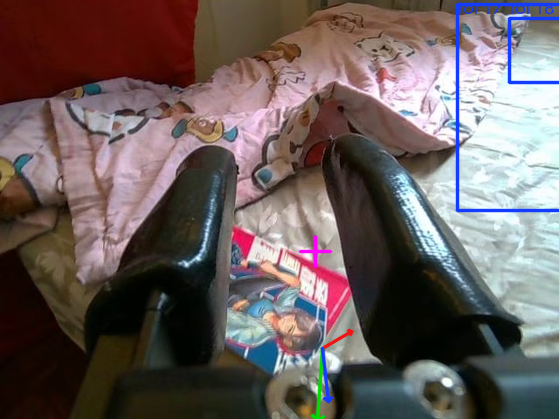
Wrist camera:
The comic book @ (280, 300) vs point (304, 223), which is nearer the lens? the comic book @ (280, 300)
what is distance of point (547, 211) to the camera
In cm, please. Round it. 53 cm
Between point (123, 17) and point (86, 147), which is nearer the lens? point (86, 147)
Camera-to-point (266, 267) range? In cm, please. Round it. 47 cm
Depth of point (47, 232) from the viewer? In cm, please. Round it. 57 cm
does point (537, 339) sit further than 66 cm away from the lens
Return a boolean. false
